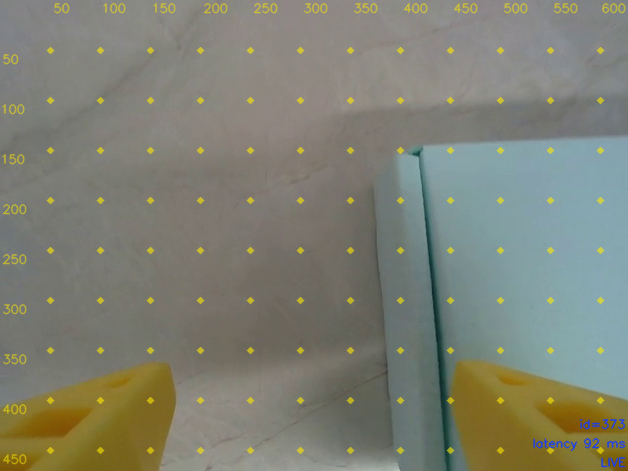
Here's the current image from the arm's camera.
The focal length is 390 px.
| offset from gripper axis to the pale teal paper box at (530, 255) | Right by 6.2 centimeters, up by 2.0 centimeters. |
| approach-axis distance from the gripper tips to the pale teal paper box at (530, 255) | 2.7 centimeters. |
